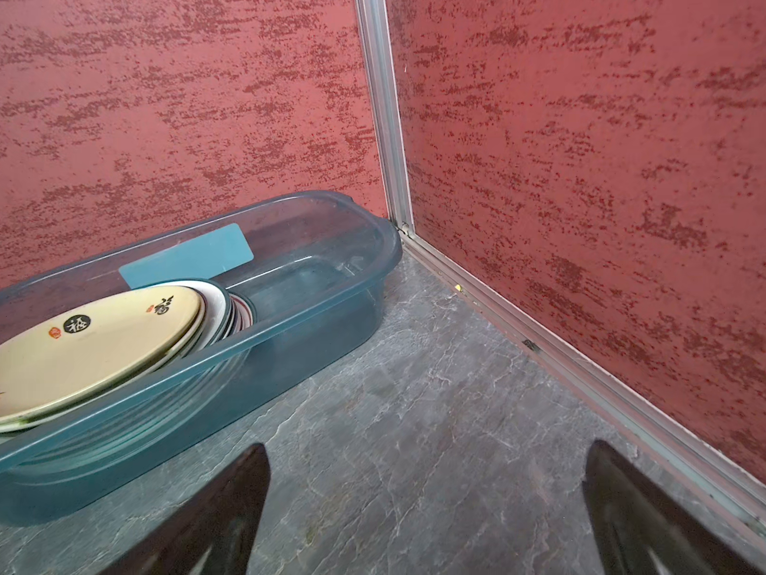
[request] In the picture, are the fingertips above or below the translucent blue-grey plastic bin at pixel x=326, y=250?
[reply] below
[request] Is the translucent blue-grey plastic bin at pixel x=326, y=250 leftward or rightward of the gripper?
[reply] left
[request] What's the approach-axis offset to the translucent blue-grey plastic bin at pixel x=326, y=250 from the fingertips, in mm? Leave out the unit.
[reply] 351
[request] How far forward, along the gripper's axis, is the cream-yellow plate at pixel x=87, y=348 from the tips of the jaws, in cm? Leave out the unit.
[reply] 15.8
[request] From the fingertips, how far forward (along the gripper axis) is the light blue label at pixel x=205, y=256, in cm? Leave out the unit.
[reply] 29.6
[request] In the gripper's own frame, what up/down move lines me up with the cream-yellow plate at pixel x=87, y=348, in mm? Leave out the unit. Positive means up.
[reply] -82
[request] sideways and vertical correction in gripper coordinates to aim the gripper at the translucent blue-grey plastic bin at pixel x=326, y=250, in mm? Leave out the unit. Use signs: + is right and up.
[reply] [-125, -77]
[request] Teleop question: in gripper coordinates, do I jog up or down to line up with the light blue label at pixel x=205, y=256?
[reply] down
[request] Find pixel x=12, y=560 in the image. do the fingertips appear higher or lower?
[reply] higher
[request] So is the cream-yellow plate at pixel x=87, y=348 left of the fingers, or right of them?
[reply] left
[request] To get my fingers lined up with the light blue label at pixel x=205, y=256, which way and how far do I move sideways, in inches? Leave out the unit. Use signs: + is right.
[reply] -10.0
